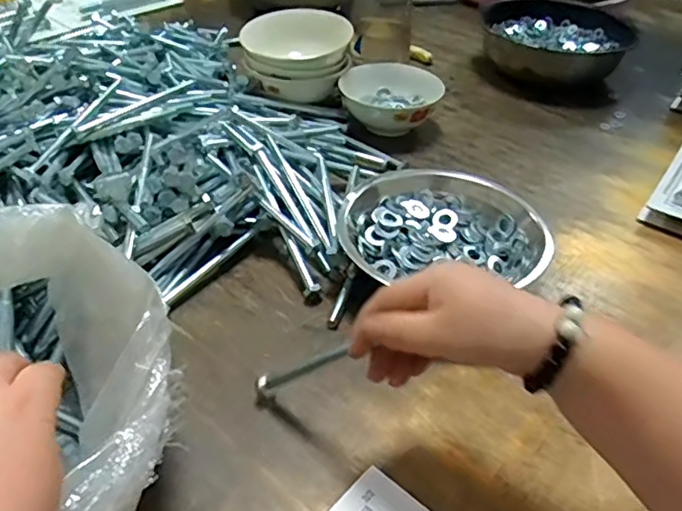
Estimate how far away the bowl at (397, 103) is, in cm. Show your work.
Edges: (337, 86), (445, 86)
Actual size ≈ 13.8 cm
Size in the image = 445 - 337 = 108 px
Focal length ≈ 590 px
Distance = focal length * actual size / size in the image = 590 * 13.8 / 108 = 75.4 cm
